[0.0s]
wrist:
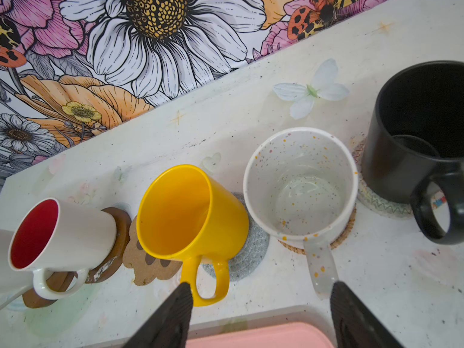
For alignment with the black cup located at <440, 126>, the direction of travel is right.
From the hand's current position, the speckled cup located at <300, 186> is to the right.
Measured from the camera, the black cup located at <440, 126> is 193 mm away.
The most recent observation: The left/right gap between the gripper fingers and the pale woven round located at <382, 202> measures 135 mm to the right.
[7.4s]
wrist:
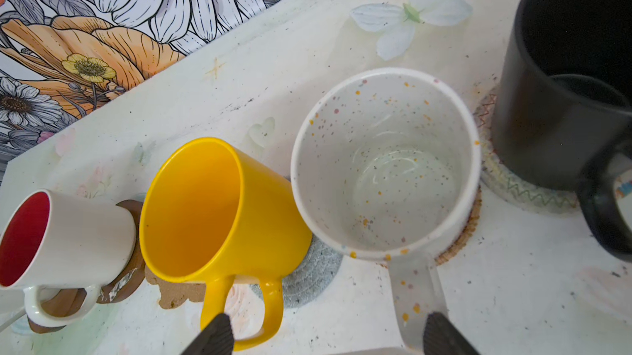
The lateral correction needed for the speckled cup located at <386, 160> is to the right.
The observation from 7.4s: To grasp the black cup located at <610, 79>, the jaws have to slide right.
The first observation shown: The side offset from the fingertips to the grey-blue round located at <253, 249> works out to 7 mm to the left.
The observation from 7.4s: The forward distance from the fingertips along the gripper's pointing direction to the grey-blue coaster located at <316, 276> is 103 mm.
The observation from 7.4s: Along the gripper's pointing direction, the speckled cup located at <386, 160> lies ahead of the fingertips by 138 mm.
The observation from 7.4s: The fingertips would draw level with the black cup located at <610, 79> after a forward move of 113 mm.
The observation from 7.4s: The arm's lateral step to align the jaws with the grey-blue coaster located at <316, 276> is 7 mm to the left.
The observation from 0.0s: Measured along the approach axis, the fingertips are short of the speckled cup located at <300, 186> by 155 mm.
